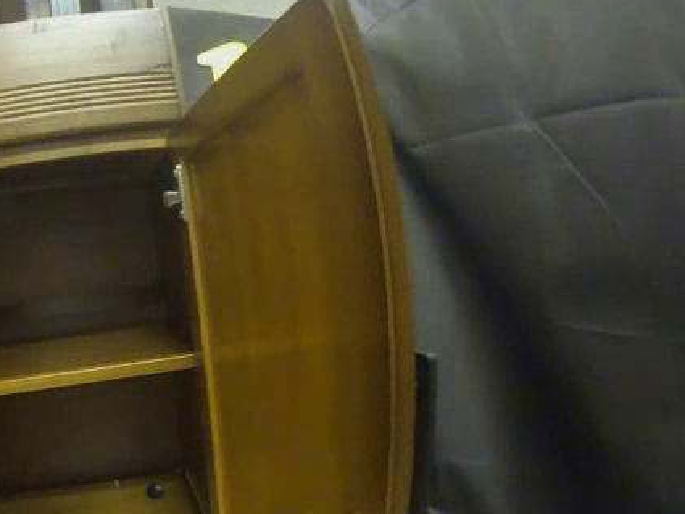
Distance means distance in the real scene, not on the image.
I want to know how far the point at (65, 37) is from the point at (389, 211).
Around 38.9 centimetres
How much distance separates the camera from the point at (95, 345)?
Around 52.6 centimetres
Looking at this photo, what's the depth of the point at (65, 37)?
Around 39.5 centimetres
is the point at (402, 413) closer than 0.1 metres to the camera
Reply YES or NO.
NO
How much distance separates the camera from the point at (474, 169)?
Around 103.7 centimetres
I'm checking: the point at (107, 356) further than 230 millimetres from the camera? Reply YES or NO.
YES
